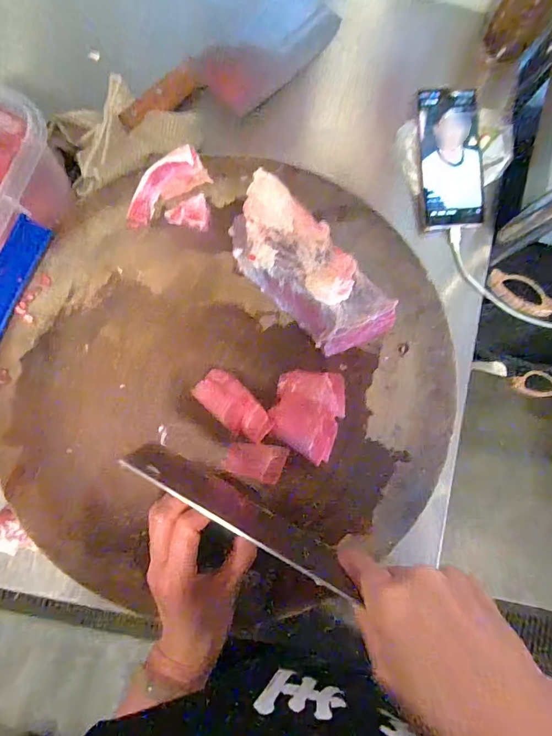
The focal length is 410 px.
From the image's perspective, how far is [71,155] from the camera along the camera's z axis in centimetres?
46.4

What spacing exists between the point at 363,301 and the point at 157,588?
0.929 ft

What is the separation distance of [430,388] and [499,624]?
0.692ft

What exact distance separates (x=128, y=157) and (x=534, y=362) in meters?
0.727

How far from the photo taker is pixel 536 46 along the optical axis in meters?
0.525

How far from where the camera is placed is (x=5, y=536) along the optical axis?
41.7 centimetres

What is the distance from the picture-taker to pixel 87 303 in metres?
0.402

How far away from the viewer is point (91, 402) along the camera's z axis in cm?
39.1

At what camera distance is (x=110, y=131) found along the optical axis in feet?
1.543

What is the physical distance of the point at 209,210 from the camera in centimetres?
41.0

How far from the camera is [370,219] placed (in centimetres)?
42.1

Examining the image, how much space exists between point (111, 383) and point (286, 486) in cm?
19.3

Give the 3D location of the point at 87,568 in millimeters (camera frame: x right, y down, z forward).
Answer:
(-172, 183, 377)

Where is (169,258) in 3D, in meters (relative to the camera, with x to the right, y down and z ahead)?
(-0.106, -0.109, 0.407)

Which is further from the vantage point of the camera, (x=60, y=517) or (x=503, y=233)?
(x=503, y=233)

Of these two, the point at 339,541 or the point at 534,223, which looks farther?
the point at 534,223

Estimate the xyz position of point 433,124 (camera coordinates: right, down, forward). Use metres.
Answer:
(0.189, -0.292, 0.493)

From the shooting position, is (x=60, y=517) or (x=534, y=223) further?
(x=534, y=223)

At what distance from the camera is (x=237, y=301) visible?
1.322 ft

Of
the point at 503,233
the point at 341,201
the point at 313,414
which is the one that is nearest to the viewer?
the point at 313,414

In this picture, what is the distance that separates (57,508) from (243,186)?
0.359 m

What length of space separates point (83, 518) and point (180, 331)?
0.639 feet

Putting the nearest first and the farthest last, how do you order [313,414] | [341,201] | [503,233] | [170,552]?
1. [170,552]
2. [313,414]
3. [341,201]
4. [503,233]
